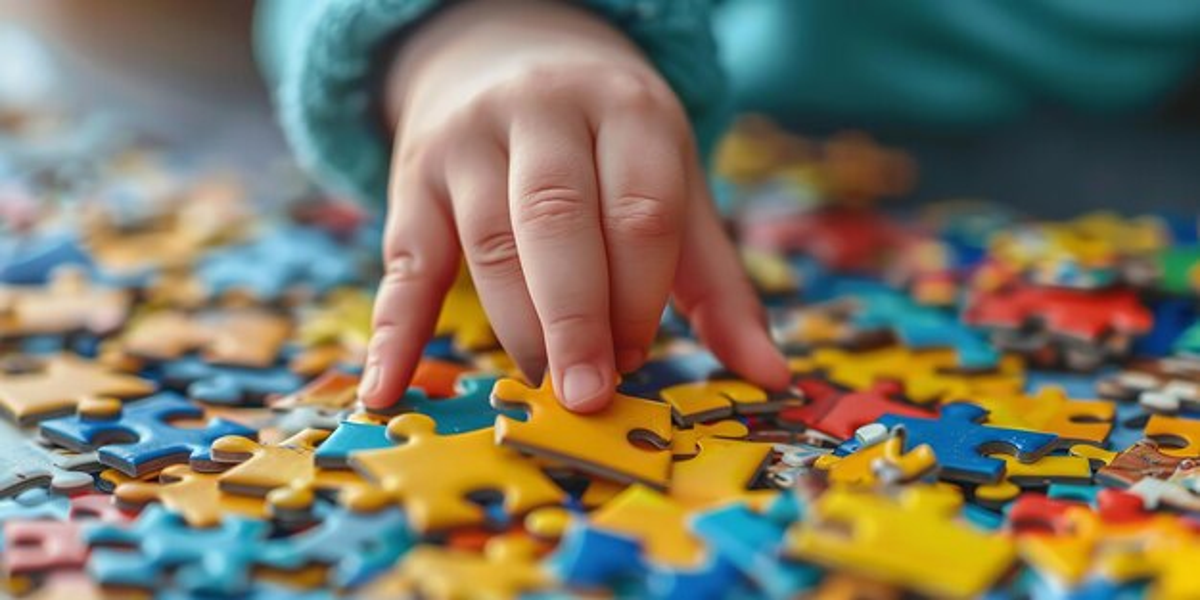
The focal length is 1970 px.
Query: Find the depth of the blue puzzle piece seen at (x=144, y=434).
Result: 343 mm
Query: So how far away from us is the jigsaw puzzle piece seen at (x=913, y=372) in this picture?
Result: 376 mm
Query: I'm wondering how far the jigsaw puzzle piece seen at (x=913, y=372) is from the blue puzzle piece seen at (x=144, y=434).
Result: 143 mm
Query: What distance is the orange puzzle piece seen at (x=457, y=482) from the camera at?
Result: 308 mm
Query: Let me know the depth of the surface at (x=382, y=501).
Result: 304 mm
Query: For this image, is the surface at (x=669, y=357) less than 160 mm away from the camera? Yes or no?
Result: no
